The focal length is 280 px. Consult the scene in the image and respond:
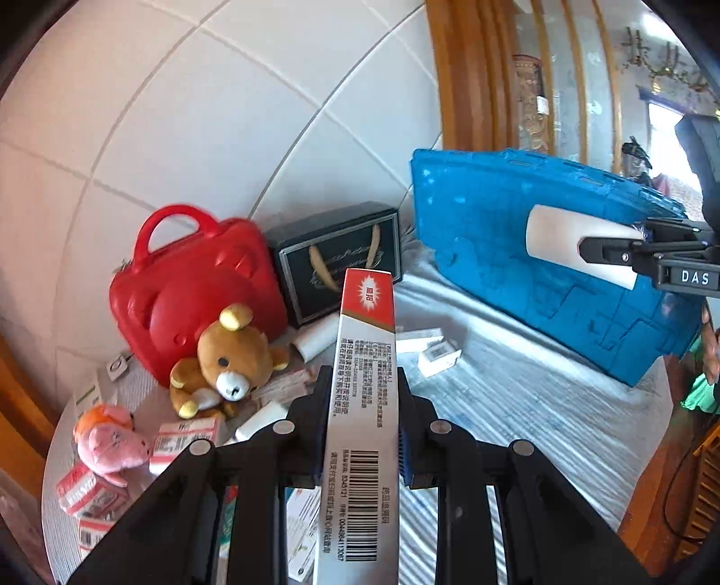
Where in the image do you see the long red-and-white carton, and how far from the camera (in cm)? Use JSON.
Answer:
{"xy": [365, 396], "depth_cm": 8.8}

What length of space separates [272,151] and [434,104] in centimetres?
63.3

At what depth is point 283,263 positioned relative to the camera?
0.463 metres

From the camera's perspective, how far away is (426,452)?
70mm

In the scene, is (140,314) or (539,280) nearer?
(140,314)

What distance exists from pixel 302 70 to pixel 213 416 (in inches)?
30.57

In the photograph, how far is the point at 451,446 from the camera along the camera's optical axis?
67 mm

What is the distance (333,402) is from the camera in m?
0.086

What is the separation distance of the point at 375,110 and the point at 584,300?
0.738m

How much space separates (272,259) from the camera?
0.460m

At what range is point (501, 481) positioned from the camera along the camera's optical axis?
60mm

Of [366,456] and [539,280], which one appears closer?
[366,456]

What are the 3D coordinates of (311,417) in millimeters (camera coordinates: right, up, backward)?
(-15, -36, -83)

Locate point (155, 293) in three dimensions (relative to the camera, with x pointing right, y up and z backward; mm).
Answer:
(-295, 17, -325)

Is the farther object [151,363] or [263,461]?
[151,363]

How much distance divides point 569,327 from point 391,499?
17.39 inches

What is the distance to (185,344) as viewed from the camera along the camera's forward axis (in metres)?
0.369

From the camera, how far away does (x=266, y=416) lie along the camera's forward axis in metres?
0.322
